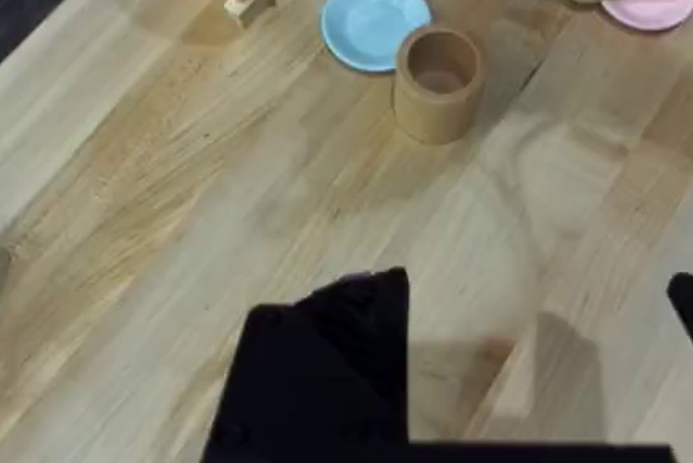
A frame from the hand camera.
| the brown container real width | 2.1 inches |
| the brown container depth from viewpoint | 15.7 inches |
